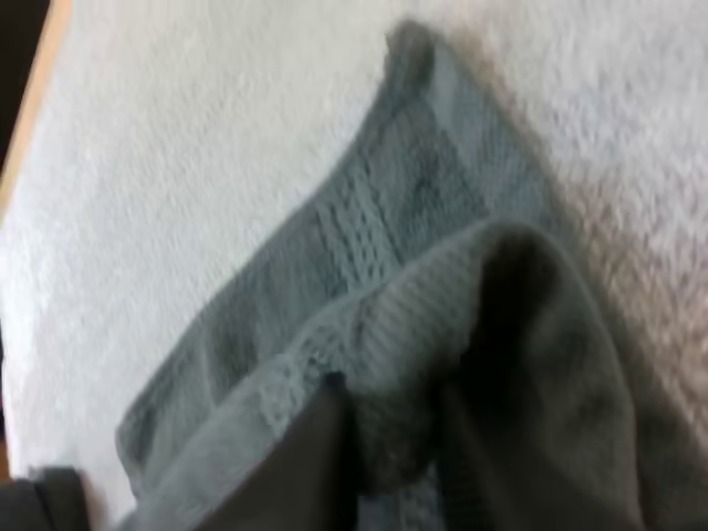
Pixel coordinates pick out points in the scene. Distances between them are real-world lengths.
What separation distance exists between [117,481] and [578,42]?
330 millimetres

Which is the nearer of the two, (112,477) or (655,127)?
(655,127)

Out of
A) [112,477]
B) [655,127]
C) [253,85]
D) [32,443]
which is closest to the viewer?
[655,127]

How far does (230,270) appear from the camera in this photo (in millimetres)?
269

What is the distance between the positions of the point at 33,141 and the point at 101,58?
0.541 ft

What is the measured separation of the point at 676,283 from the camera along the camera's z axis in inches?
4.93

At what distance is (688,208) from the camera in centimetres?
12.3

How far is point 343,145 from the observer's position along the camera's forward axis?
0.206 meters

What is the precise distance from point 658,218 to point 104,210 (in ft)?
1.085

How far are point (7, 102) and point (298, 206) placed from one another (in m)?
0.466

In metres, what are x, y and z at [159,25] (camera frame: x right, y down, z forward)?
(-0.095, -0.117, 0.319)

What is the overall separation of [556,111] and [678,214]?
1.41 inches

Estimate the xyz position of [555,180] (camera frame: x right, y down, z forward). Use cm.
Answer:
(4.2, -2.1, 14.7)

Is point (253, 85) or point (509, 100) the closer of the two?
point (509, 100)

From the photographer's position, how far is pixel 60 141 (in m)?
0.460

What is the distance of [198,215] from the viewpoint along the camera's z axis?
289mm

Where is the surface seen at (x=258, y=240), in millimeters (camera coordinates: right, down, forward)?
(-39, -13, 251)

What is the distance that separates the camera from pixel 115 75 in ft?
1.213

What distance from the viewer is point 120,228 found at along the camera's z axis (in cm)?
36.7

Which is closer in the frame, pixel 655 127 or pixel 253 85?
pixel 655 127

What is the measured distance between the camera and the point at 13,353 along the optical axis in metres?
0.576

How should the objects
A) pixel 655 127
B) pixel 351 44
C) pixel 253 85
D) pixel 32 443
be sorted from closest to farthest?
1. pixel 655 127
2. pixel 351 44
3. pixel 253 85
4. pixel 32 443

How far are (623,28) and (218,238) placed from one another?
0.183m
